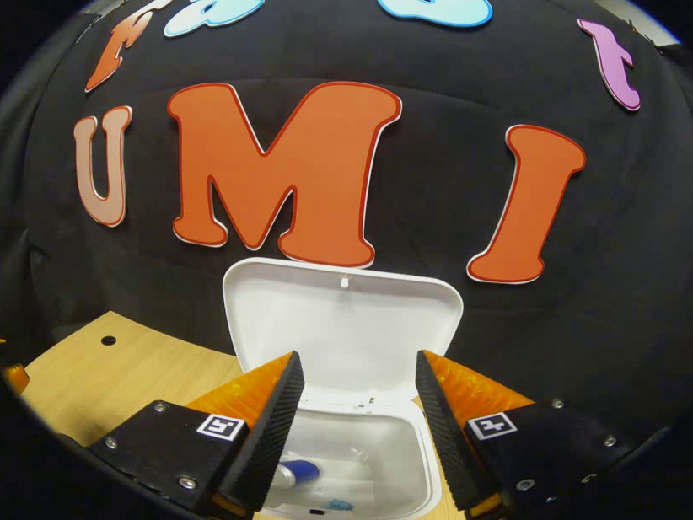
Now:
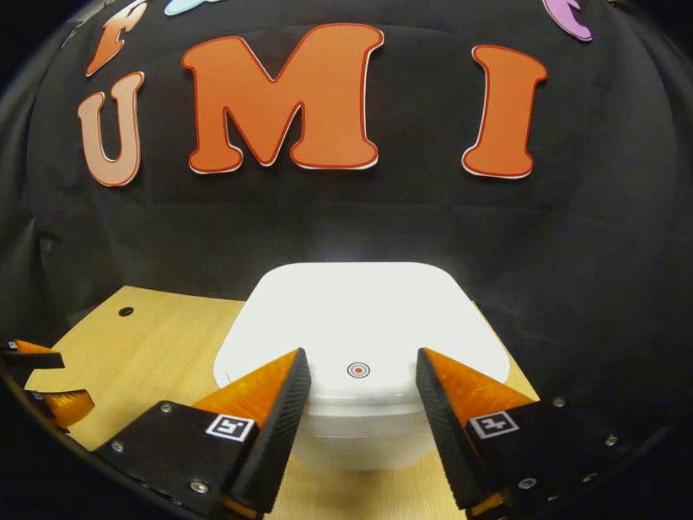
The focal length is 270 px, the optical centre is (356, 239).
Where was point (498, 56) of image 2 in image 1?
[534, 141]
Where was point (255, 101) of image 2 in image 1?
[243, 175]
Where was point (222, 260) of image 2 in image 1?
[205, 319]
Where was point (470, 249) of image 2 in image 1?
[458, 343]
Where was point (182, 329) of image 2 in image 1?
[162, 371]
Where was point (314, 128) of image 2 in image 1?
[306, 219]
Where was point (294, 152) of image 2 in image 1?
[282, 242]
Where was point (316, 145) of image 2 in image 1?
[307, 238]
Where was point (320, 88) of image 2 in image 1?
[317, 171]
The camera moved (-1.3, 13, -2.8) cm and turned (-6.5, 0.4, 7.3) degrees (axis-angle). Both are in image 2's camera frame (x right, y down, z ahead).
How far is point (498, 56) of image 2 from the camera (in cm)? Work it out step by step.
Same point in image 1: (534, 141)
Lens distortion: too large to triangulate
Depth by eye ≈ 30.2 cm
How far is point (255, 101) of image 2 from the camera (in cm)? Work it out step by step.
Same point in image 1: (243, 175)
Lens distortion: too large to triangulate
Depth by eye ≈ 35.4 cm
